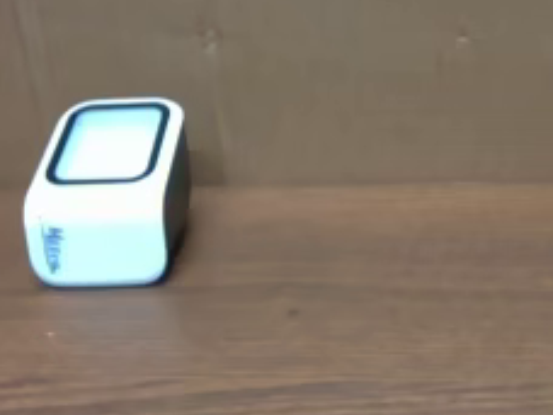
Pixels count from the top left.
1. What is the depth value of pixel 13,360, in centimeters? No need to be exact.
46 cm.
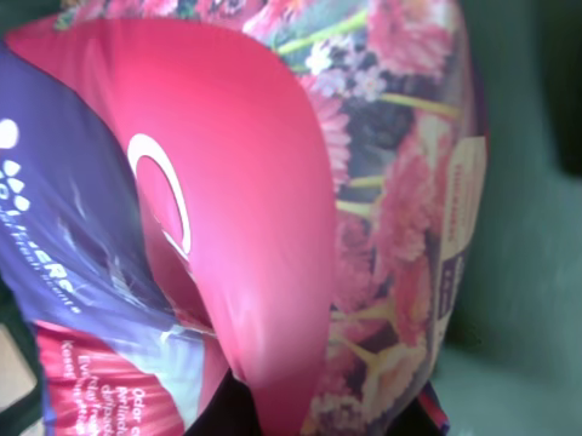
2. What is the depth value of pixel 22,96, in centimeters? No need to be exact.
8 cm.
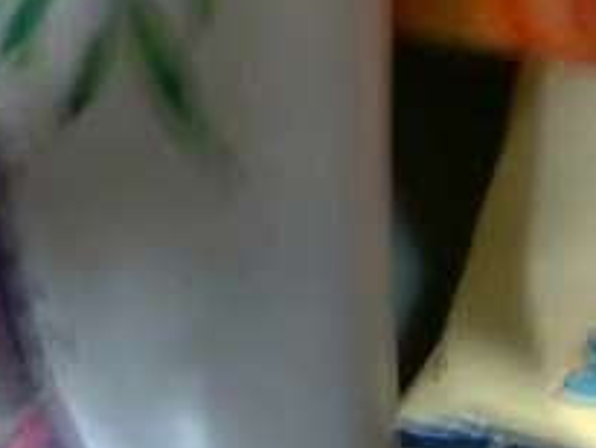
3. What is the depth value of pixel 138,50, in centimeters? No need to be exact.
9 cm.
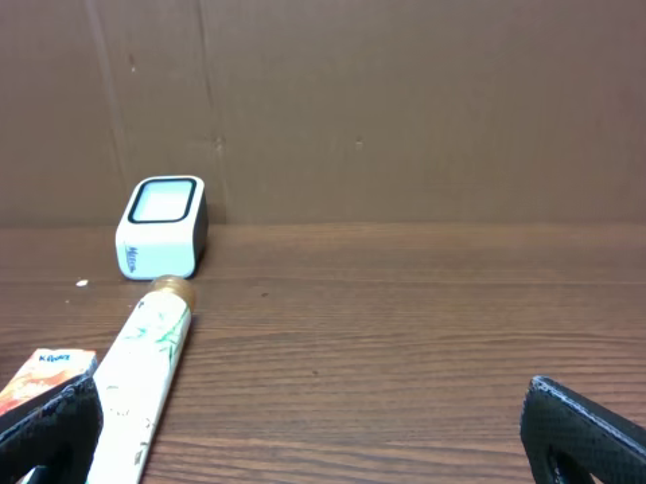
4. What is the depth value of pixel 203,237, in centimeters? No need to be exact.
56 cm.
